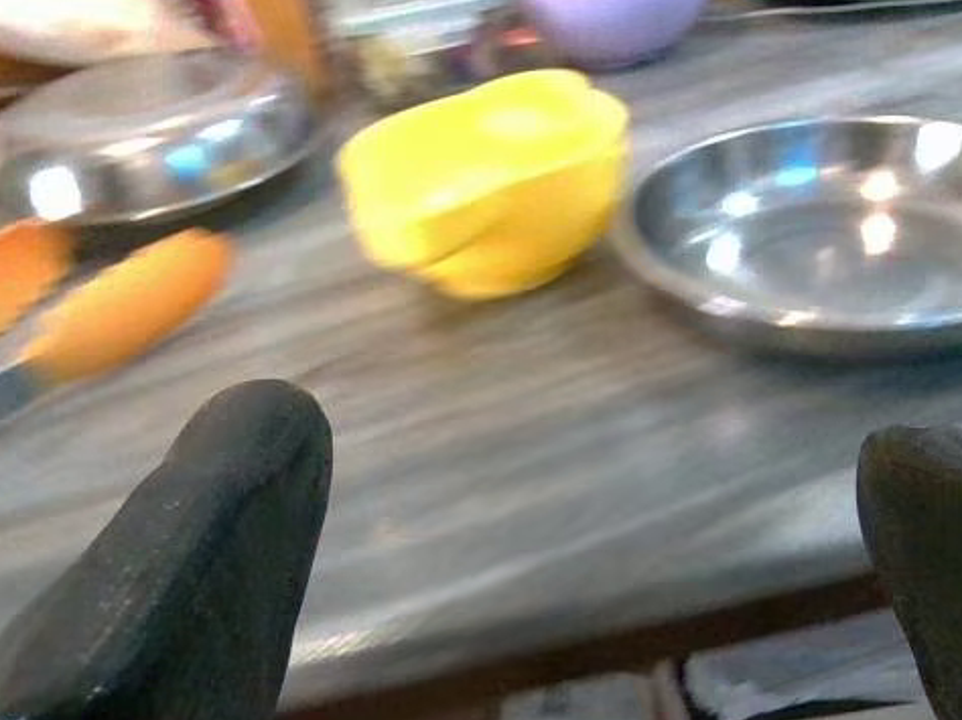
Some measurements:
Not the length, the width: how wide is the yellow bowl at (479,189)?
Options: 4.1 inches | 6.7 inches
4.1 inches

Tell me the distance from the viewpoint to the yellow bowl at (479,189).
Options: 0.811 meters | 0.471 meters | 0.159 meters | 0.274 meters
0.274 meters

